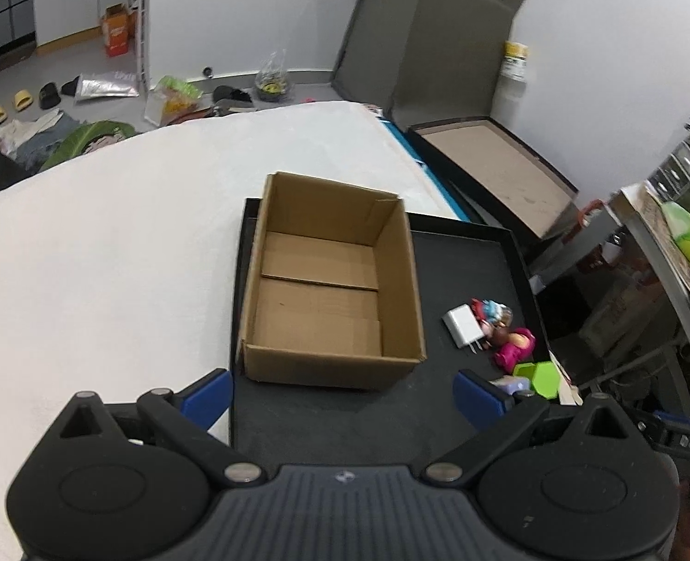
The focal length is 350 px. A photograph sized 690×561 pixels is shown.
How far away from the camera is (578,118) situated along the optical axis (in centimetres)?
70.5

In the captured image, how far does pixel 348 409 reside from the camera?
0.34m

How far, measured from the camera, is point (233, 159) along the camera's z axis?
19.43 inches

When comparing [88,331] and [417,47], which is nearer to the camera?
[88,331]

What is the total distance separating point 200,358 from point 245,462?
30.6 centimetres

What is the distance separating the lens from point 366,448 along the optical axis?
1.072ft

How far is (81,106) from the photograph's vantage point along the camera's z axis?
1.07m

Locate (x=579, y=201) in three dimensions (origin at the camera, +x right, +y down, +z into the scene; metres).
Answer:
(0.658, -0.226, 0.794)

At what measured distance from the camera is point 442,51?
68.4 centimetres

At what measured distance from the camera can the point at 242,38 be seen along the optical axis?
1.15 meters

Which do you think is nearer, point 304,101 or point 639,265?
point 639,265

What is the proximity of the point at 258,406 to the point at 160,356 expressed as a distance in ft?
0.39

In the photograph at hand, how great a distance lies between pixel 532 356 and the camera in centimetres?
44.5

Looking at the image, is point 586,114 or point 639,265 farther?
point 586,114

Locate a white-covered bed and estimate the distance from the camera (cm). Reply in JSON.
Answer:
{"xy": [116, 258], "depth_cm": 36.2}

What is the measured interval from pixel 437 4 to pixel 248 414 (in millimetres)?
860

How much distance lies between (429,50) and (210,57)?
3.273 ft

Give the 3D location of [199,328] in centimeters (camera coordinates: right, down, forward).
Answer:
(-15.8, 5.2, 35.1)
